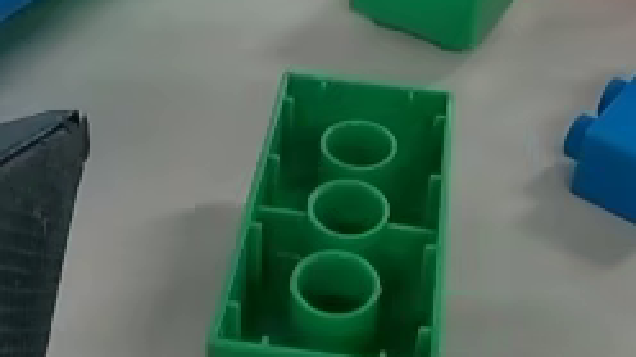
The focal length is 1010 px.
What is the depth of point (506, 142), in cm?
20.8
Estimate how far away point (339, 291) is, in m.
0.150
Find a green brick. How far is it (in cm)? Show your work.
Pixel: (334, 304)
Edges: (243, 223), (444, 248)
Apparent size = sqrt((444 - 243)^2 + (248 - 223)^2) = 203 px
Real size: about 3.0 cm
Depth = focal length * real size / apparent size = 1010 * 3.0 / 203 = 14.9 cm
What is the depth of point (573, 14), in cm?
24.8
